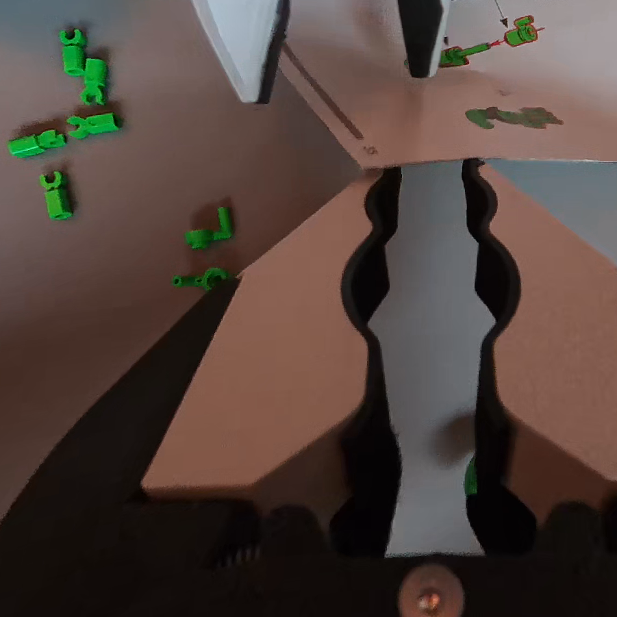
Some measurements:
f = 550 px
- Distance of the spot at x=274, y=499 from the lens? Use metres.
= 0.071
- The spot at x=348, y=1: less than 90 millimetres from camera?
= No
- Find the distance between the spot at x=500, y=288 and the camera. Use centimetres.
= 9.6
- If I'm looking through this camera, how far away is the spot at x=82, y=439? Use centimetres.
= 8.1
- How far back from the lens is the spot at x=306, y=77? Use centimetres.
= 17.1
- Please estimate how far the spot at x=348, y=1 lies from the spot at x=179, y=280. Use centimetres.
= 10.7
